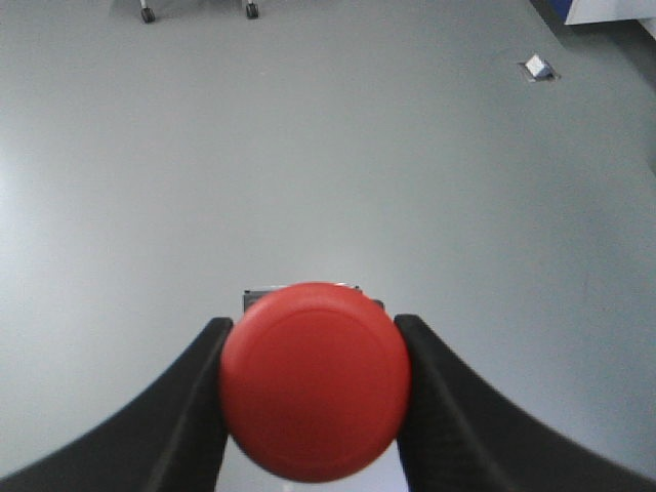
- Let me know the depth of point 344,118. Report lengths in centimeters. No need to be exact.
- 170 cm
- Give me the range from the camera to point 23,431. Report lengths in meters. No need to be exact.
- 1.08 m
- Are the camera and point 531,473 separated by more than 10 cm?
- no
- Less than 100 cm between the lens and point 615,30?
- no
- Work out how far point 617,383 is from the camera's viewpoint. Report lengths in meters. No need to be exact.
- 1.11 m
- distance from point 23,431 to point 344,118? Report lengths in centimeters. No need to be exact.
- 124 cm
